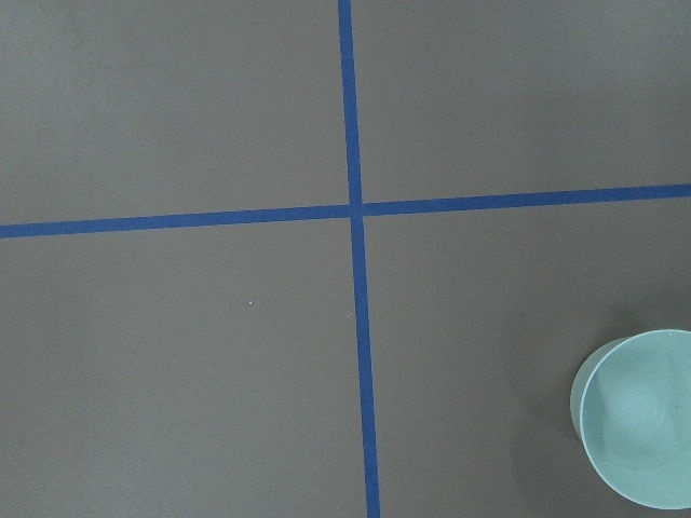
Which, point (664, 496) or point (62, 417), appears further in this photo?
point (62, 417)

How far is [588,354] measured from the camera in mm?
385

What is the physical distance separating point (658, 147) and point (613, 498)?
0.893 feet

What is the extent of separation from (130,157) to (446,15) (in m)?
0.28

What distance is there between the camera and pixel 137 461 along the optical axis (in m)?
0.40

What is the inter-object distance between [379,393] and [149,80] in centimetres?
30.9

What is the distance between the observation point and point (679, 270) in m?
0.38

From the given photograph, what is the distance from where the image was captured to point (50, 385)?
1.312 ft

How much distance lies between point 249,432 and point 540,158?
0.31 meters

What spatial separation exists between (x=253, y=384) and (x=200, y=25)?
290mm

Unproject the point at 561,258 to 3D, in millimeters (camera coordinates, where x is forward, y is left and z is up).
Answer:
(387, -167, 2)

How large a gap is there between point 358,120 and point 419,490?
29.2 cm

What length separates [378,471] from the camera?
0.39m

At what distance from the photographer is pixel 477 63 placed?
1.289 ft

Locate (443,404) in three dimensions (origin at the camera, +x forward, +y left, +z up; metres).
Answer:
(0.388, -0.076, -0.111)

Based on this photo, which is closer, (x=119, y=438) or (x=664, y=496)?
(x=664, y=496)

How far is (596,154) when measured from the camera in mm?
388

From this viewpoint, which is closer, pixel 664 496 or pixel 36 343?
pixel 664 496

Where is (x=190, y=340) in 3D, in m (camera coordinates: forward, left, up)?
(0.396, 0.122, -0.063)

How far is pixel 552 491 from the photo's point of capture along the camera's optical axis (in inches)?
15.09

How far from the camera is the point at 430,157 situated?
392mm
